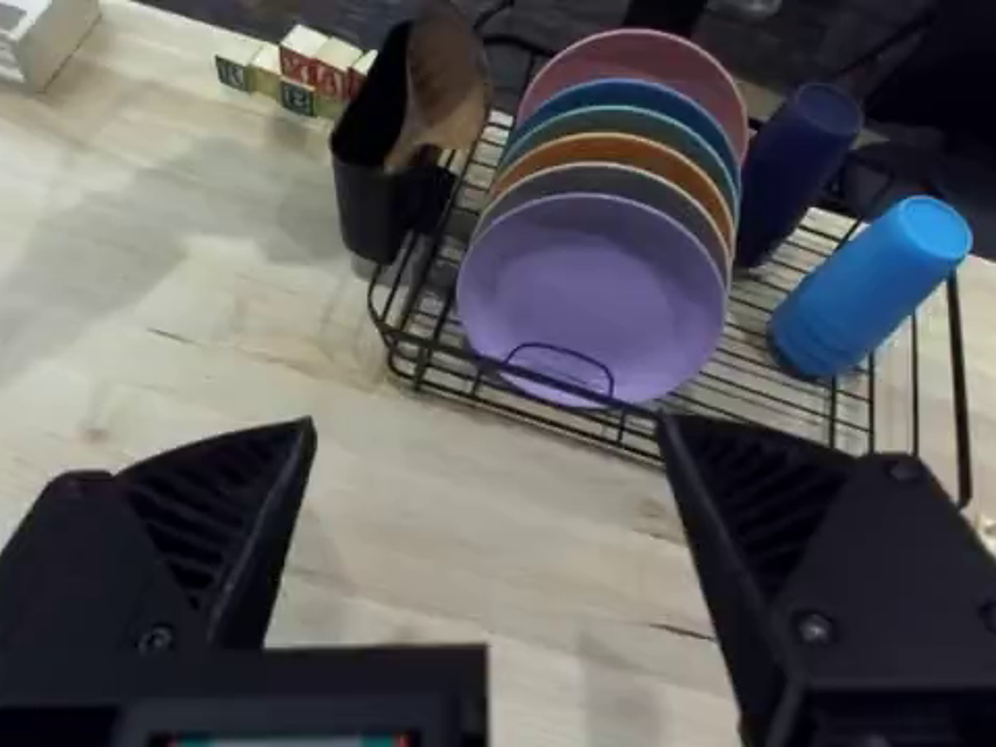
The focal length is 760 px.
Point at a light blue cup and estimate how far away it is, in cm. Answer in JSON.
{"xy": [864, 281], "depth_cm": 51.5}
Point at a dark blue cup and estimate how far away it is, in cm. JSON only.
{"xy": [812, 144], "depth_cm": 52.5}
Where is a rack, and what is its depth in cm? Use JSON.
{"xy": [424, 357], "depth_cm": 54.2}
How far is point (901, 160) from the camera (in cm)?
140.9
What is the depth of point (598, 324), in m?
0.52
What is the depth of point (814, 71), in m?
2.20
